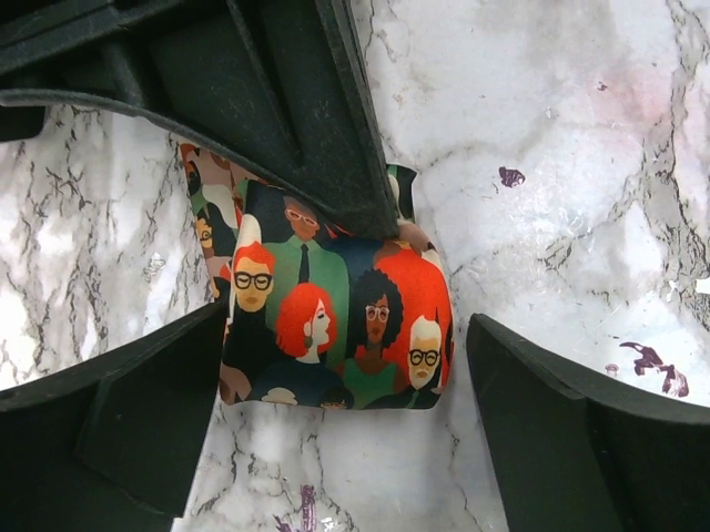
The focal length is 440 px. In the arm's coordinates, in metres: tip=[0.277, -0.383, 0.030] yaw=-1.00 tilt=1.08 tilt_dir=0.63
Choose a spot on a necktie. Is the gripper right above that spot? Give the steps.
Necktie: at (304, 274)
Going straight down, the gripper lands at: (339, 325)
Gap right in the image ≈ -0.004 m
Gap up in the image ≈ 0.011 m
Image right, in the arm's axes = (cos(yaw), sin(yaw)) = (cos(-1.00), sin(-1.00)) = (0.540, -0.841)
Image up, in the arm's axes = (-sin(yaw), cos(yaw)) = (0.841, 0.540)
Move = gap right × image right + gap up × image up = -0.004 × (0.540, -0.841) + 0.011 × (0.841, 0.540) = (0.007, 0.009) m
Target = tip + move = (0.277, -0.383) + (0.007, 0.009) = (0.284, -0.374) m
Distance to move = √(0.007² + 0.009²) = 0.011 m
Lined up (within 0.02 m)? 0.011 < 0.02, so yes
